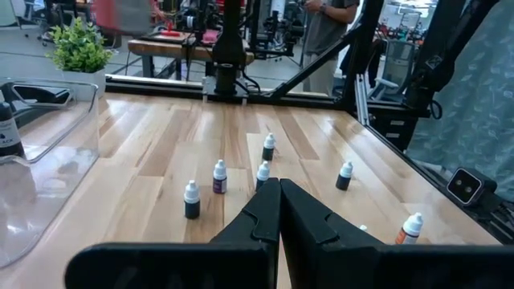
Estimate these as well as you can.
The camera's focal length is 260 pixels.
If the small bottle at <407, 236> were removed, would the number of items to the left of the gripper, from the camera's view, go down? no
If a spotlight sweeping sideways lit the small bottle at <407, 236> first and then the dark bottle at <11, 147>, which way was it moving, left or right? left
